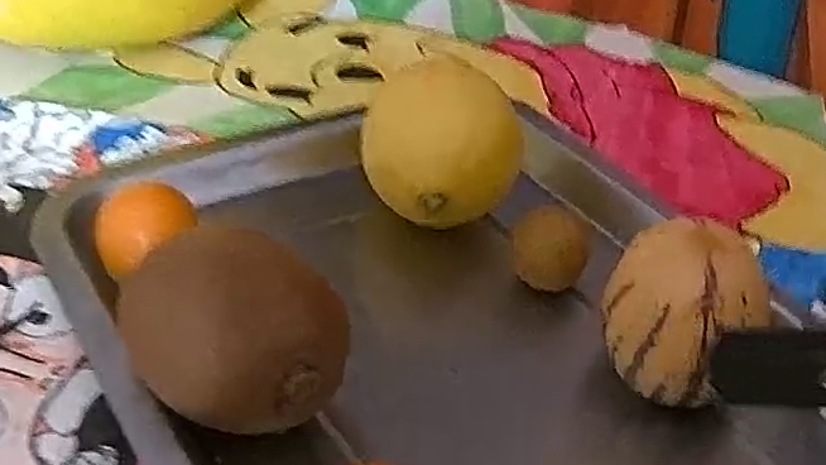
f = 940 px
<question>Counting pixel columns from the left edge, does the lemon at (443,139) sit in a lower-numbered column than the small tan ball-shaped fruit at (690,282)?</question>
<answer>yes</answer>
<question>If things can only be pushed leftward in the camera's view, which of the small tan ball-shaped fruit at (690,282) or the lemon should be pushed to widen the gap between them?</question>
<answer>the lemon</answer>
